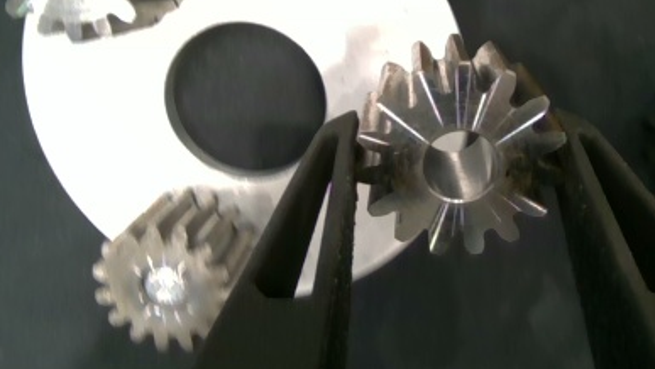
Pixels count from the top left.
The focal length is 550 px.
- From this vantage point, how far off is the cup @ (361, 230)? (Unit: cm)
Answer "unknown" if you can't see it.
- unknown
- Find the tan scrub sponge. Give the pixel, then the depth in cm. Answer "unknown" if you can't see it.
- unknown
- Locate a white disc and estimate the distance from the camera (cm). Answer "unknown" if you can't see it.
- (359, 2), 15.7 cm
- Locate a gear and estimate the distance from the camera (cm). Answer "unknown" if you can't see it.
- (457, 163), 10.6 cm
